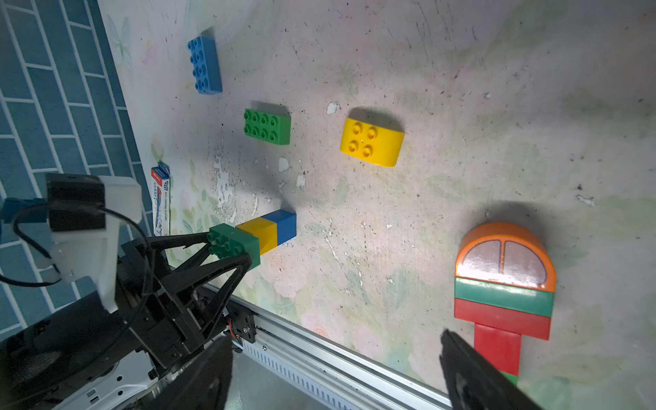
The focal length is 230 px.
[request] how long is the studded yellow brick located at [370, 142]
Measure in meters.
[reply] I'd put the studded yellow brick located at [370, 142] at 0.058 metres.
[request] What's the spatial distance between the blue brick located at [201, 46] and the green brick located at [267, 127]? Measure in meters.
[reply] Roughly 0.162 metres.
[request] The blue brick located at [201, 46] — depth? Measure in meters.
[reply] It's 0.326 metres away.
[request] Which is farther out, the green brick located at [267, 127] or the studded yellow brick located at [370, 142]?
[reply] That would be the green brick.
